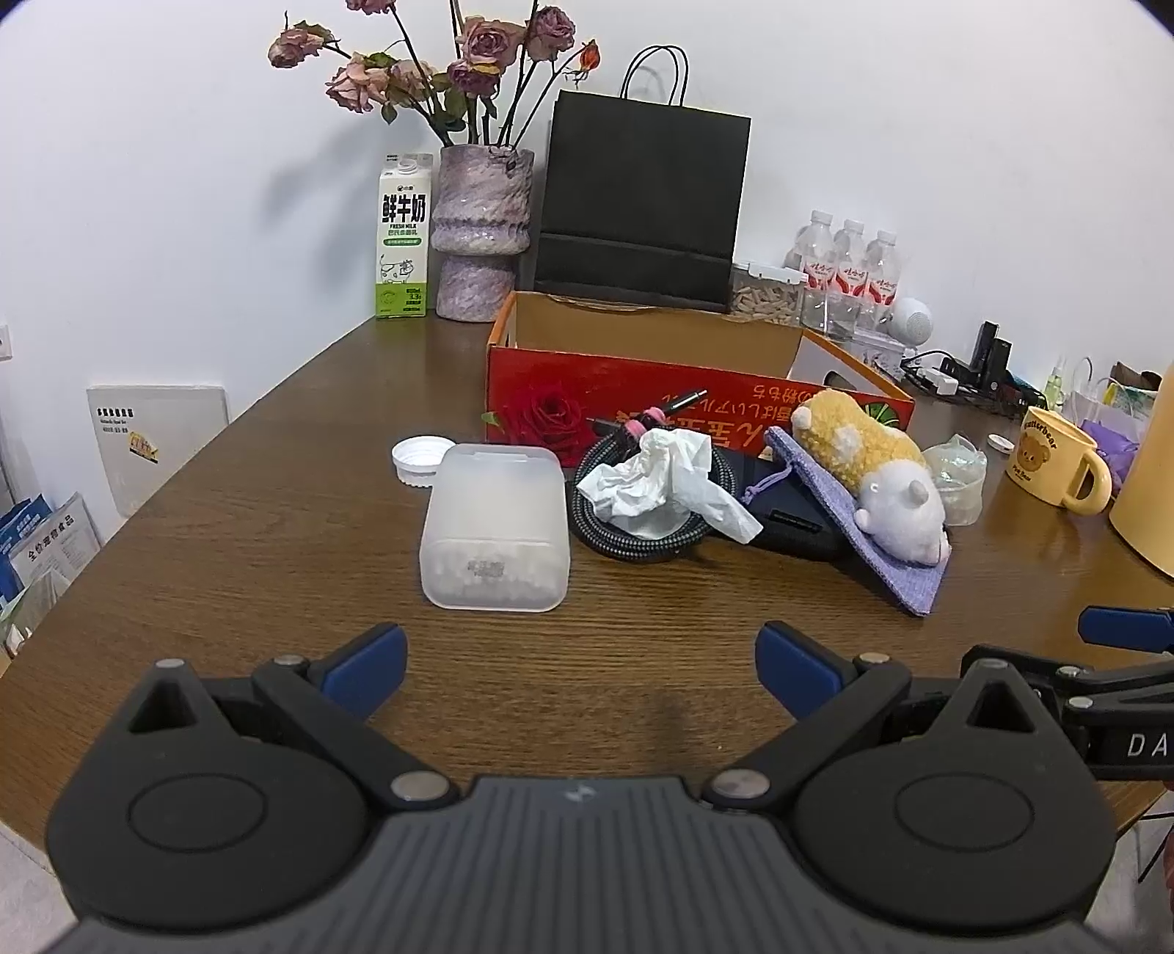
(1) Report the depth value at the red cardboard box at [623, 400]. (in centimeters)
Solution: 36.9 cm
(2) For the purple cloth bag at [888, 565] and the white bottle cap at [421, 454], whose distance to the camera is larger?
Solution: the white bottle cap
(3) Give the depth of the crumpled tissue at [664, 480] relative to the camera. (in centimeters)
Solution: 28.1 cm
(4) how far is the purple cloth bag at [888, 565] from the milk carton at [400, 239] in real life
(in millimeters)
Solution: 689 mm
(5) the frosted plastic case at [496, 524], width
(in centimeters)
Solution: 6.3 cm
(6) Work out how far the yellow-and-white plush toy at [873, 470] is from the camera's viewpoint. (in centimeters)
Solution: 31.6 cm
